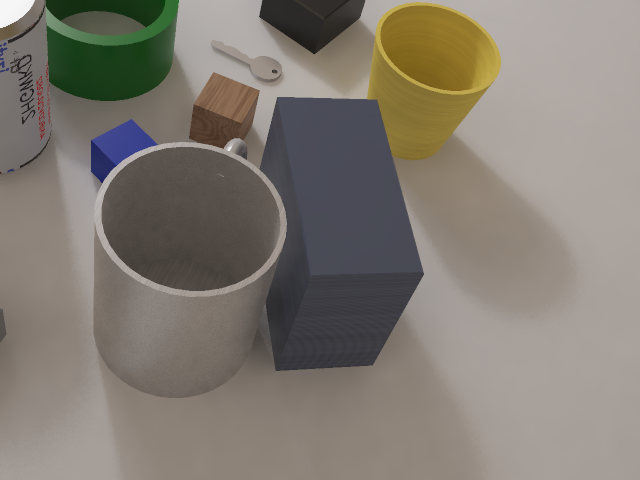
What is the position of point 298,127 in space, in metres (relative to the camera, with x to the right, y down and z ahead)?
(-0.011, -0.058, 0.456)

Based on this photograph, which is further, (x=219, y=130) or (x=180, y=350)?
(x=219, y=130)

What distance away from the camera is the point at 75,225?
50.8 cm

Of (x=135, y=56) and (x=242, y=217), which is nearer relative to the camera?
(x=242, y=217)

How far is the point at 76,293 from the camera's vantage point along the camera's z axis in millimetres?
484

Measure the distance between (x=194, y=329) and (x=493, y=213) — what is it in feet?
0.83

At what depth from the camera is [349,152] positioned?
1.488 ft

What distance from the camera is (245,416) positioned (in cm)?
46.3

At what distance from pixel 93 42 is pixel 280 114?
14.3 centimetres

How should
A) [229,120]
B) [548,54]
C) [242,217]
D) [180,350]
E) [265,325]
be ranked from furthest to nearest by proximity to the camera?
[548,54], [229,120], [265,325], [242,217], [180,350]

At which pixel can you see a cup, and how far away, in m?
(432, 61), 0.598 m

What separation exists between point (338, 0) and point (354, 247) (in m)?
0.26

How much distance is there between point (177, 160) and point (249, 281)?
8.2cm

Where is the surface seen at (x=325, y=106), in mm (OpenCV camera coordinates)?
(3, -71, 469)

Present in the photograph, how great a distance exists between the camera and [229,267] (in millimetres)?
495

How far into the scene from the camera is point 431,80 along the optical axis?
1.991 ft

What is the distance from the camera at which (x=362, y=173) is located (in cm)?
44.7

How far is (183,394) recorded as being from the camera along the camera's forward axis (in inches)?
18.06
